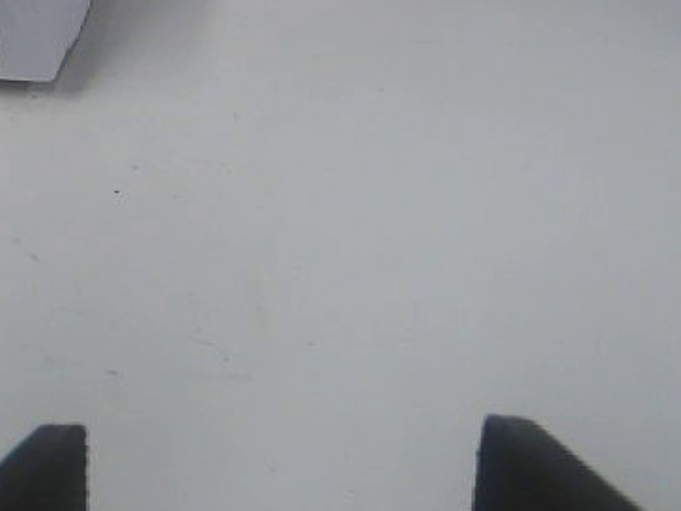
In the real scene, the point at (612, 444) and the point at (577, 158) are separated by 177 millimetres, point to point.
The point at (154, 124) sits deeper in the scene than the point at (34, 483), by 424 millimetres.
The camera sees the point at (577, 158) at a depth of 521 millimetres.
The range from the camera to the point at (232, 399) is 407 millimetres.
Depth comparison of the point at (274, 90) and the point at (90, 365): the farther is the point at (274, 90).
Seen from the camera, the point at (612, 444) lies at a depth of 405 millimetres.
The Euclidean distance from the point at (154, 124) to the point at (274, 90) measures 74 millimetres.
